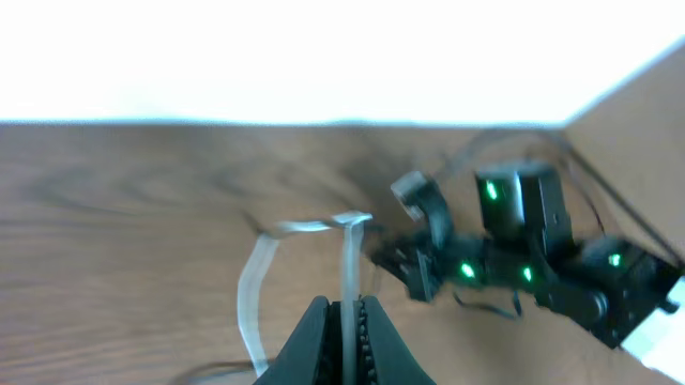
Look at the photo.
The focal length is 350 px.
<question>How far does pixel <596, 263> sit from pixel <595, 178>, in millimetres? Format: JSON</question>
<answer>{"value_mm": 727}</answer>
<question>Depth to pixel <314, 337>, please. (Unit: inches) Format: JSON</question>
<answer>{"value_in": 2.8}</answer>
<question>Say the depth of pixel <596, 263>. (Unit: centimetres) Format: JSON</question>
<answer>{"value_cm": 28.3}</answer>
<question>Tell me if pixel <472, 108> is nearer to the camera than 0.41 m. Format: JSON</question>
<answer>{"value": false}</answer>
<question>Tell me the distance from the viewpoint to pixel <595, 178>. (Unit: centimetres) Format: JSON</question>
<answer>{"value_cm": 86.7}</answer>
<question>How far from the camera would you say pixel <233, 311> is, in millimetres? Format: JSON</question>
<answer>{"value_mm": 423}</answer>
